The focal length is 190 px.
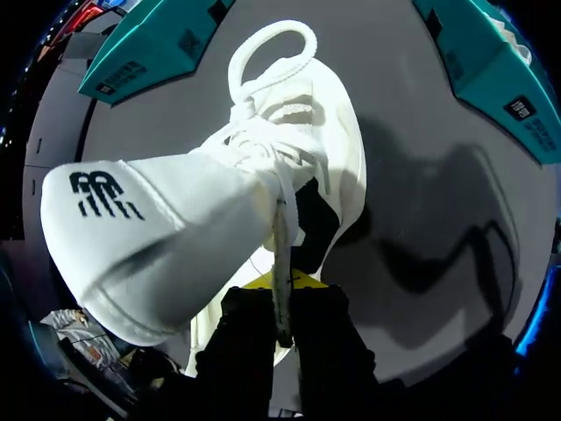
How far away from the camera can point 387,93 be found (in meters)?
0.17

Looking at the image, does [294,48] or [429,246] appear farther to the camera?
[294,48]

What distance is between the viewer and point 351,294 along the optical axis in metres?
0.18

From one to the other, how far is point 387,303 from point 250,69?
1.123 feet

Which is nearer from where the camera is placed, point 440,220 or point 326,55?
point 440,220

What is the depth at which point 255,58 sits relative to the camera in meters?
0.20

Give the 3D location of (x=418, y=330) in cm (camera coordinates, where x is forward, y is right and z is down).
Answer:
(15.4, 18.0, 17.3)

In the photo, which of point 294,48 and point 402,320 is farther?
point 294,48

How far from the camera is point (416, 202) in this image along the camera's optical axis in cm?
16.2

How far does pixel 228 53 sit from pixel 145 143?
0.21m

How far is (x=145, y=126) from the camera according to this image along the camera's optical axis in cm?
24.9

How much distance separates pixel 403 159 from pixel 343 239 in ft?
0.35

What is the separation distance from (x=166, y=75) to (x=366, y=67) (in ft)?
1.06

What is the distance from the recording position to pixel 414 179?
0.16 m

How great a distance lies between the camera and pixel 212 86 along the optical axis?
216 millimetres

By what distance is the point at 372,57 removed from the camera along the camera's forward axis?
6.57 inches

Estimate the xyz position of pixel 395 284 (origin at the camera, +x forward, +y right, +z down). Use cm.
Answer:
(16.6, 12.5, 9.3)
